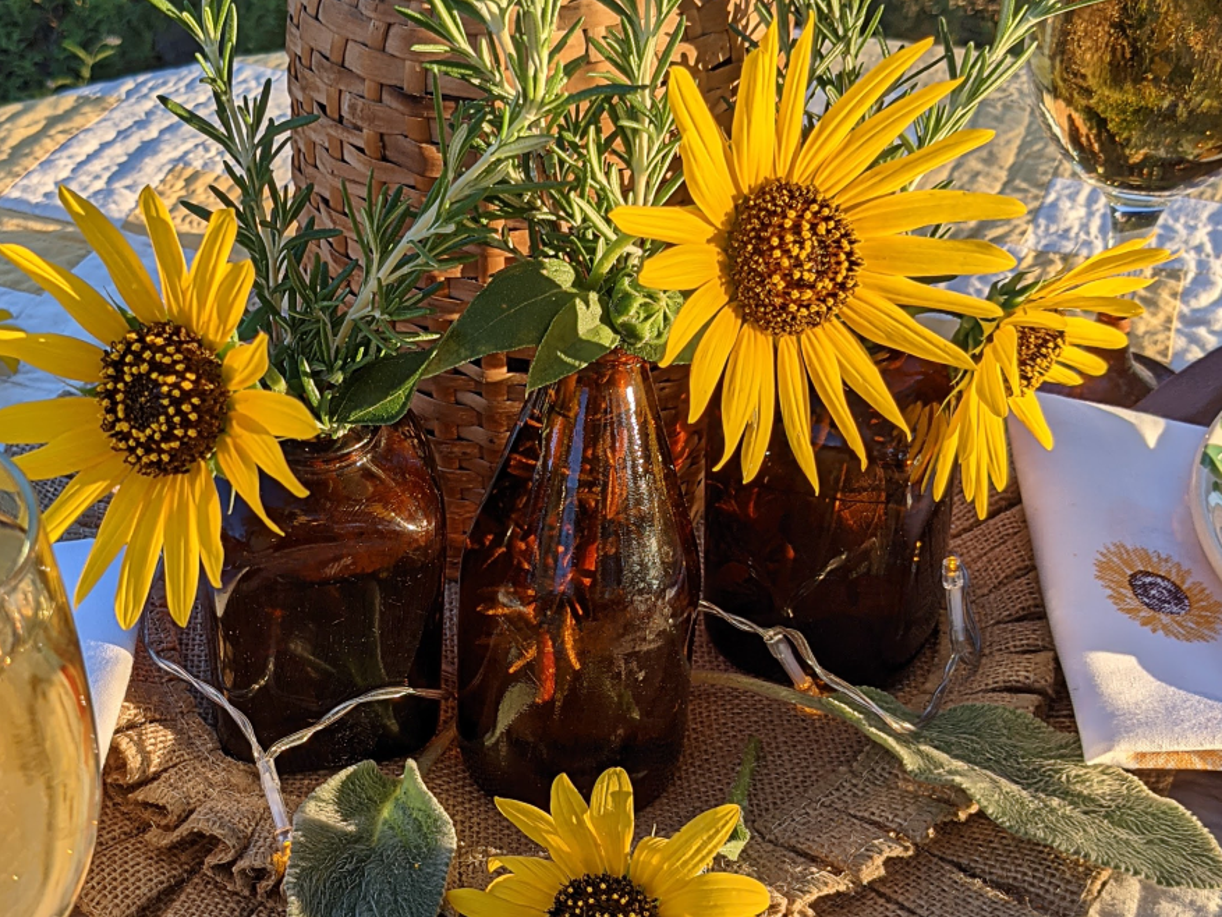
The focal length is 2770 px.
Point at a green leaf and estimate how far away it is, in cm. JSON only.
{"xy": [362, 894], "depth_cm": 70.3}
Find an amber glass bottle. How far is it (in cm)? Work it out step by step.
Pixel: (577, 597)
Opposite edges: (545, 800), (611, 353)
Size in pixels = √((611 − 545)² + (800 − 353)²) = 452 px
Physical size ≈ 11.7 cm
Distance = focal length × physical size ÷ size in pixels = 2770 × 11.7 ÷ 452 = 71.7 cm
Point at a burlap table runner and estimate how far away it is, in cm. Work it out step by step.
Pixel: (811, 843)
Opposite edges: (88, 884), (1097, 867)
Size in pixels = √((1097 − 88)² + (884 − 867)²) = 1009 px
Physical size ≈ 26.3 cm
Distance = focal length × physical size ÷ size in pixels = 2770 × 26.3 ÷ 1009 = 72.2 cm
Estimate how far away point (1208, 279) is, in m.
0.98
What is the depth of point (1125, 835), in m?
0.70
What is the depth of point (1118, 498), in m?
0.82
